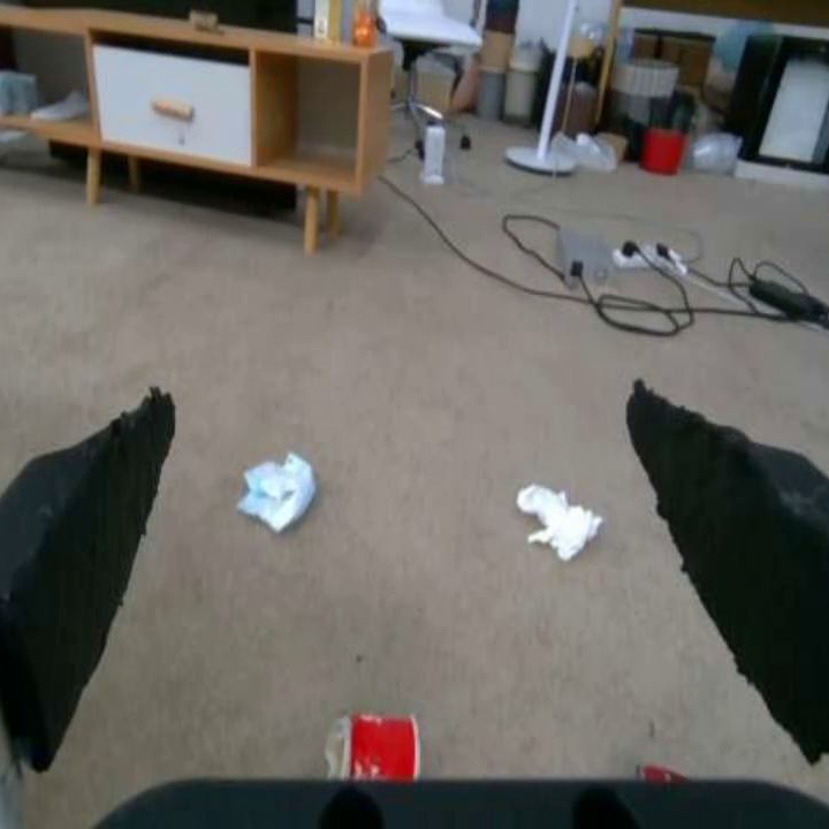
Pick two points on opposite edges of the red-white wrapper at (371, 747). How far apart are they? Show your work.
Physical size ≈ 8.8 cm
Edges: (326, 746), (419, 749)
Size in pixels = √((419 − 326)² + (749 − 746)²) = 93 px
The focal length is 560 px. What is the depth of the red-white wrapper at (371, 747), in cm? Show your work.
Depth = focal length × physical size ÷ size in pixels = 560 × 8.8 ÷ 93 = 53.0 cm
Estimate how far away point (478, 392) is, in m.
1.051
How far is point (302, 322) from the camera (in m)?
1.199
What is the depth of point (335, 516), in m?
0.769
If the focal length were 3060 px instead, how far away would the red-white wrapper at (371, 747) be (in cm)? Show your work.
Depth = focal length × physical size ÷ size in pixels = 3060 × 8.8 ÷ 93 = 289.5 cm
